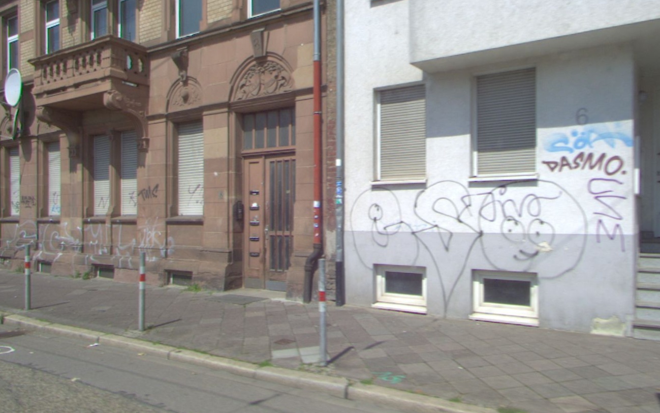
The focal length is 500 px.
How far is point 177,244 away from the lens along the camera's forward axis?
1072 cm

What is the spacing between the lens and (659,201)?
7.08m

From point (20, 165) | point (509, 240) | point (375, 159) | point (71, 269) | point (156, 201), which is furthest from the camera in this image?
point (20, 165)

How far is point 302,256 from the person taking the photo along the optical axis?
8.60m

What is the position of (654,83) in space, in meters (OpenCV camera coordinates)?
(4.84, -1.77, 7.01)

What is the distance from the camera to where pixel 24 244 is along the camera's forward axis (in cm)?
1435

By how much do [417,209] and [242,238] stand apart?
4000 mm

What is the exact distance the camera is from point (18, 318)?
8136 millimetres

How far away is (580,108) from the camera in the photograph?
5.98 meters

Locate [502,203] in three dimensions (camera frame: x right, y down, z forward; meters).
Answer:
(2.33, -0.04, 6.55)

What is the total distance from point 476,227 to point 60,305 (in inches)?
276

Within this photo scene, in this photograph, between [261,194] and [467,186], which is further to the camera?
[261,194]

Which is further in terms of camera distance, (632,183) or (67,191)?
(67,191)

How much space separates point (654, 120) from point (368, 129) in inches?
170

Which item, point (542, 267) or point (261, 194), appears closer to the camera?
point (542, 267)

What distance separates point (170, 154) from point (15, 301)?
3.78 metres

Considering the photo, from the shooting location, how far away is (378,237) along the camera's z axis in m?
7.76

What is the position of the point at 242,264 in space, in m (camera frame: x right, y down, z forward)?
(-1.68, 1.09, 9.92)

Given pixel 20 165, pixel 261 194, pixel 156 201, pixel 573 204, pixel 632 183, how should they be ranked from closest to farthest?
pixel 632 183, pixel 573 204, pixel 261 194, pixel 156 201, pixel 20 165

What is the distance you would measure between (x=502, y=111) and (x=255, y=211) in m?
5.12

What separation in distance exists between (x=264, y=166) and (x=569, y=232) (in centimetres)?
566

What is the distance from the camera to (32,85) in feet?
46.9

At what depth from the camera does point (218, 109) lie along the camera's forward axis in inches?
392
